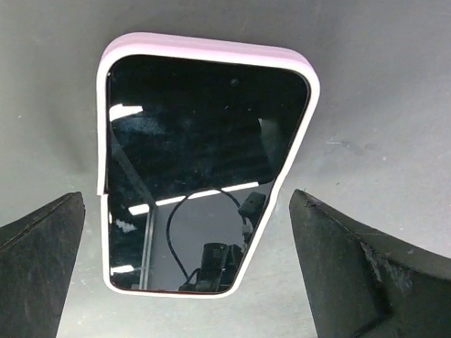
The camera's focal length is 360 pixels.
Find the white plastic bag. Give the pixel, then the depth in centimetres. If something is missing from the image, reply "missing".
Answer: missing
Do you see a phone anywhere?
Answer: yes
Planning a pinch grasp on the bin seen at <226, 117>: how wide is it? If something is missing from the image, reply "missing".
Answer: missing
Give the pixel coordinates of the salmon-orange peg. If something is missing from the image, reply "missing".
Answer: missing
